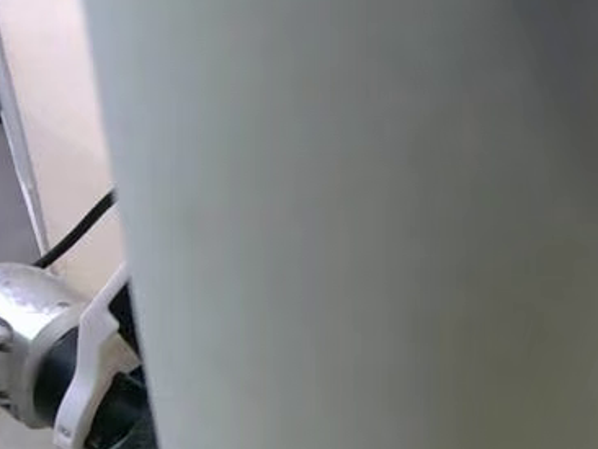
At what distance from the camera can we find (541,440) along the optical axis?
0.048 m

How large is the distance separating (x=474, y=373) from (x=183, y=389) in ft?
0.081

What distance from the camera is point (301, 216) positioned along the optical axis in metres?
0.047

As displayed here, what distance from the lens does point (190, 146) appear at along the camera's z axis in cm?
4.9

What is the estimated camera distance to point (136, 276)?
5.8 centimetres

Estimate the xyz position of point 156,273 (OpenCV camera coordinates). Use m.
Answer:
(-0.012, 0.004, 0.055)

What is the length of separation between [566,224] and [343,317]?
0.017 m

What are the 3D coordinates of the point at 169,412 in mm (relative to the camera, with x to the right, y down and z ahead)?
(-12, 17, 59)

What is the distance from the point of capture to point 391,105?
0.143 feet

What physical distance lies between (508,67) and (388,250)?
14 millimetres

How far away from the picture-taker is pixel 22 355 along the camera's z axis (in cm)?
24.4

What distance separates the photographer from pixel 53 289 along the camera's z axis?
0.871 feet

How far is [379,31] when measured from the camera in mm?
43

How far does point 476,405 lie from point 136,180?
0.105 feet

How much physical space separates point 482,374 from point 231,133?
0.025 metres

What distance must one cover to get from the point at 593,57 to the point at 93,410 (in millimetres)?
199

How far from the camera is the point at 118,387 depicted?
0.205 m

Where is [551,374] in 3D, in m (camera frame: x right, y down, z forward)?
(0.018, 0.011, 0.047)
